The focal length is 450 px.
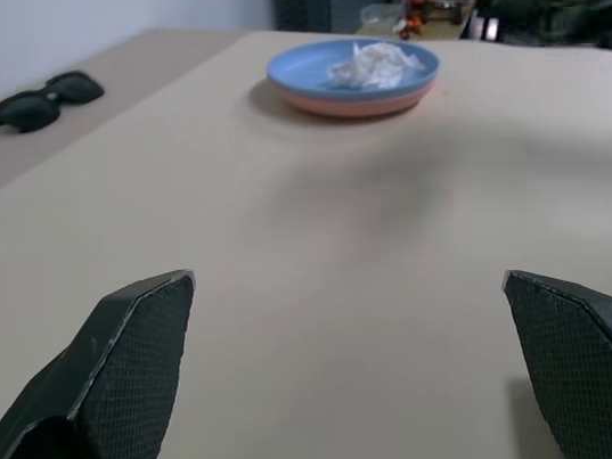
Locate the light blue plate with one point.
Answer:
[352, 64]

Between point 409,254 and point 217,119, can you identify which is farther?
point 217,119

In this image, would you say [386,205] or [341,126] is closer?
[386,205]

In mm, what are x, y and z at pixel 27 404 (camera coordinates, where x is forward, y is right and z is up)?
(57, -36, -23)

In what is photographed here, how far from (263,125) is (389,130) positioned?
125 millimetres

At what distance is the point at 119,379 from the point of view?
6.5 cm

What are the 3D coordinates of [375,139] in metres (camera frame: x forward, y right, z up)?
(0.426, 0.065, 0.084)

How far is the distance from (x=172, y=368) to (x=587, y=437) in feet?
0.24

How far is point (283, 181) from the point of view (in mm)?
374

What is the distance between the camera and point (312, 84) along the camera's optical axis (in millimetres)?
523

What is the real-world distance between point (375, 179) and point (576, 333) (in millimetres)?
302

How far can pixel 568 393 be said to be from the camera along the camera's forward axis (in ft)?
0.25

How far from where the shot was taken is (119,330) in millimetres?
67

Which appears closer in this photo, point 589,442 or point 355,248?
point 589,442

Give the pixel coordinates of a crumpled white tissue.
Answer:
(376, 64)

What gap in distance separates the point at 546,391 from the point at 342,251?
8.56 inches

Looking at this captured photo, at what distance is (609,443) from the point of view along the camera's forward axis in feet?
0.21

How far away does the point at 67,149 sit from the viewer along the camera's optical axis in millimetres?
447

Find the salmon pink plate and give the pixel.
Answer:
(355,107)

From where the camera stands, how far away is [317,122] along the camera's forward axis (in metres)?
0.46
